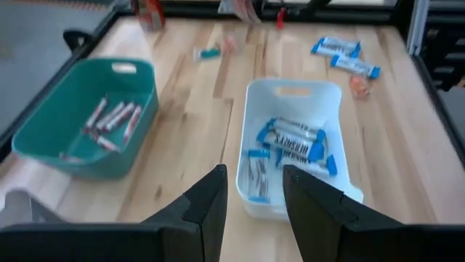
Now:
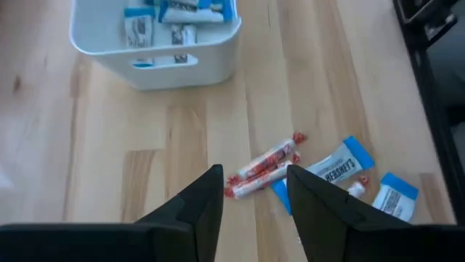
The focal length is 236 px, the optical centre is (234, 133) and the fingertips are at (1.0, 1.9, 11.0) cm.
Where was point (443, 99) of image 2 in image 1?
out of view
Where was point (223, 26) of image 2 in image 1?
[328, 178]
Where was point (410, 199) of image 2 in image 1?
out of view
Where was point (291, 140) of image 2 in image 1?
out of view
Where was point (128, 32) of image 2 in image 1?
[253, 171]
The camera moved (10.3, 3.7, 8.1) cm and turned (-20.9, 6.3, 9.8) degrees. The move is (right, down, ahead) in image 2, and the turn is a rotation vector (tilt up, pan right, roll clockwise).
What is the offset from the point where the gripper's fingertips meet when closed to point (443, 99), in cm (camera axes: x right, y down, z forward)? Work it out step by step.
Same point in image 1: out of view, so can't triangulate
Estimated depth ≈ 24.6 cm
Right of the camera ≈ 22.1 cm
Down from the camera ≈ -3.6 cm
From the fingertips = (right, down, depth) − fingertips = (22.1, -3.6, 24.6) − (1.0, 1.9, 11.0) = (21.1, -5.5, 13.6) cm
Would closing now pinch that exact spot? no
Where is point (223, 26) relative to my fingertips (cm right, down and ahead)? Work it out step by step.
Same point in image 1: (328, 178)
Lens distortion: small
Corrected for the turn = (328, 178) rotated by (20.9, -6.3, -9.8) degrees = (298, 77)
Parallax in x = 298 − 223 = 75 px
Pixels from centre = 298 − 234 = 64 px
Depth = (focal length × move right − pixels from centre × move ahead) ÷ parallax = (236 × 10.3 − 64 × 8.1) ÷ 75 = (2430.8 − 518.4) ÷ 75 = 1912.4 ÷ 75 = 25.5 cm
Right of the camera = (x − centre x) × depth ÷ focal length = (223 − 234) × 25.5 ÷ 236 = -1.2 cm
Down from the camera = (y − centre y) × depth ÷ focal length = (26 − 133) × 25.5 ÷ 236 = -11.6 cm
From the fingertips = (right, down, depth) − fingertips = (-1.2, -11.6, 25.5) − (1.0, 1.9, 11.0) = (-2.2, -13.5, 14.5) cm
Would closing now pinch that exact spot? no
